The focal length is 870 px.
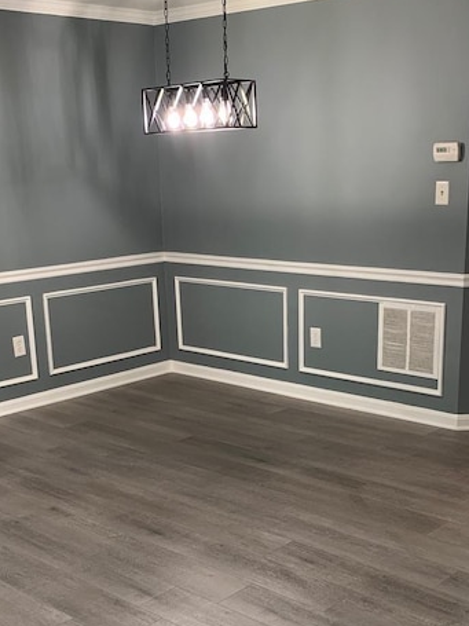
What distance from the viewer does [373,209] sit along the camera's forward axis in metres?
5.26

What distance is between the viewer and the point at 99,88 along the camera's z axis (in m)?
5.89

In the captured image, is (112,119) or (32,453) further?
(112,119)

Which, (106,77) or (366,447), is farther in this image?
(106,77)

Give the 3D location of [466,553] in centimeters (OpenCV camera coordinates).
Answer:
(94, 97, 346)

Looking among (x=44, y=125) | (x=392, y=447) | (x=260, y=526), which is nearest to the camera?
(x=260, y=526)

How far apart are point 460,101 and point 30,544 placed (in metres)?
3.19

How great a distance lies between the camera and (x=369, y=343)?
538cm

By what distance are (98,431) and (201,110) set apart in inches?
76.0

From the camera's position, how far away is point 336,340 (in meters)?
5.55

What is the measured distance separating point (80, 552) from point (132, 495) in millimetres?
625

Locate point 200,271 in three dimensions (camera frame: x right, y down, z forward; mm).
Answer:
(-246, -287, 6242)

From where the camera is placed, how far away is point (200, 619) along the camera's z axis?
2.98 metres

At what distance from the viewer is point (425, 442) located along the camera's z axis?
15.8 feet

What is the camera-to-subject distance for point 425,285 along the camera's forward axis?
5.08m

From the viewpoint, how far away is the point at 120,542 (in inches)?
142

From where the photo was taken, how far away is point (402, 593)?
3.14 m

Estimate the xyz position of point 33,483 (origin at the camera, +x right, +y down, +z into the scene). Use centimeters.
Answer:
(-102, 86, 433)

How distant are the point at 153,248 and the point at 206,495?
8.75 feet

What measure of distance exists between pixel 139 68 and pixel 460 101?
2320mm

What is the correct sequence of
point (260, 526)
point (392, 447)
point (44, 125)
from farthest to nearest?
point (44, 125) → point (392, 447) → point (260, 526)

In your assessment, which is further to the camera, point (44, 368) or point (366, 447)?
point (44, 368)

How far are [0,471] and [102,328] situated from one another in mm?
1723
